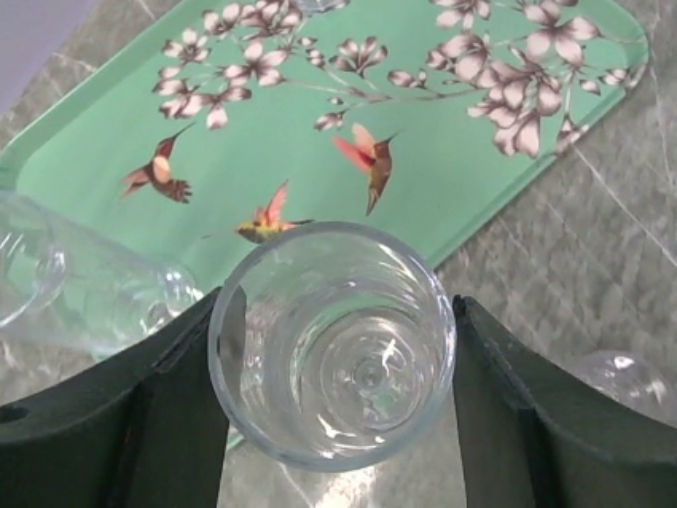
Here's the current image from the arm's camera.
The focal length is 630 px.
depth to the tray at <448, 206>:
0.436m.
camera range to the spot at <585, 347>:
0.397m.
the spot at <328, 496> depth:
0.406m.
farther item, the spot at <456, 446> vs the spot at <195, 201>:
The spot at <195, 201>.
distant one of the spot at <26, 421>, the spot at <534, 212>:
The spot at <534, 212>.
